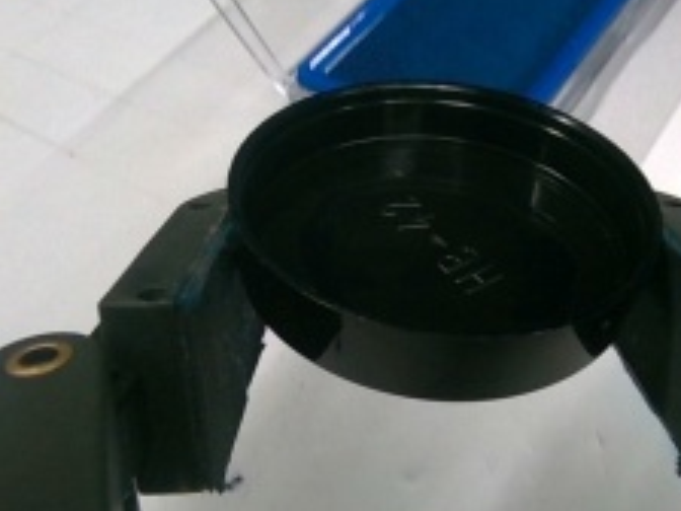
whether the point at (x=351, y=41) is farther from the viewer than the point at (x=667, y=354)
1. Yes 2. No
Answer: 1
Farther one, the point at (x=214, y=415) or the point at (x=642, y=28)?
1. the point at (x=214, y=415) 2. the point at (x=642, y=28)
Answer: 2
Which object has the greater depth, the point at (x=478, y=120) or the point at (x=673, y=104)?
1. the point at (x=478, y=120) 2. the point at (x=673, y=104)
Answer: 2
